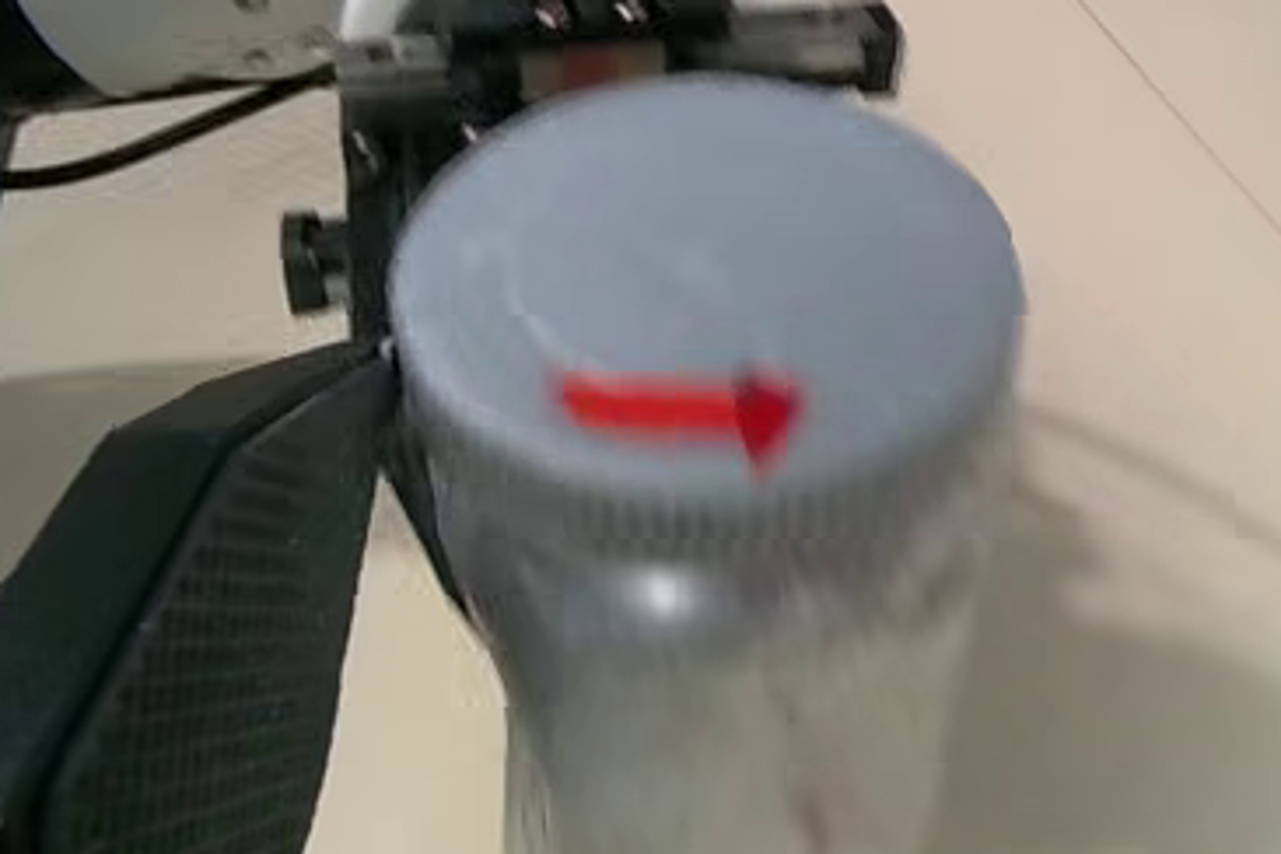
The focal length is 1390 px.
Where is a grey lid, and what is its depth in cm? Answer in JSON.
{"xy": [673, 232], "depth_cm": 10.1}
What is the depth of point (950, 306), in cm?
9.6
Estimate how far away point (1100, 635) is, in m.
0.317
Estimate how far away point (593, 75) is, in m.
0.173
